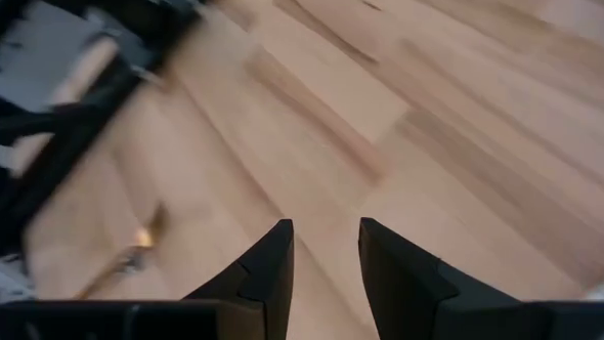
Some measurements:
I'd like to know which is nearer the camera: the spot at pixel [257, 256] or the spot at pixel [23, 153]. the spot at pixel [257, 256]
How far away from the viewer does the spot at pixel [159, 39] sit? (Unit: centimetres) approximately 41.7 cm
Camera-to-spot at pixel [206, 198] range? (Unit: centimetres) approximately 32.7 cm
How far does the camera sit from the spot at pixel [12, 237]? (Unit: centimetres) approximately 46.8 cm
